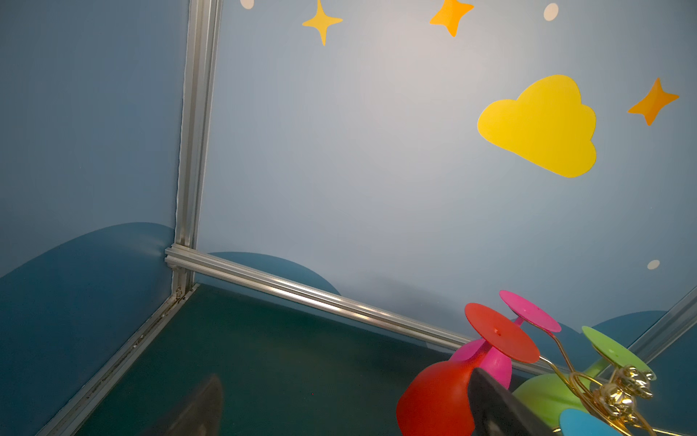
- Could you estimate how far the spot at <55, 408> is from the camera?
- approx. 12.1 inches
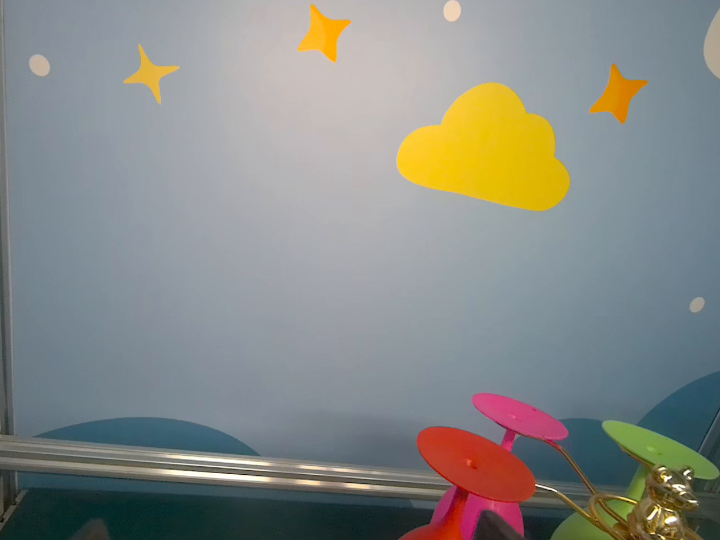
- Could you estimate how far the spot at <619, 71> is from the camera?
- approx. 23.3 inches
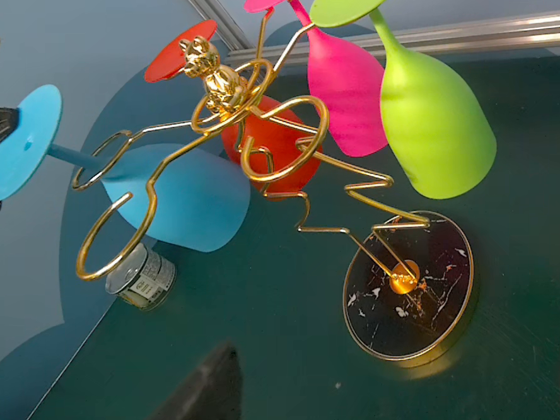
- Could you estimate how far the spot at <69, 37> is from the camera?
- approx. 31.2 inches
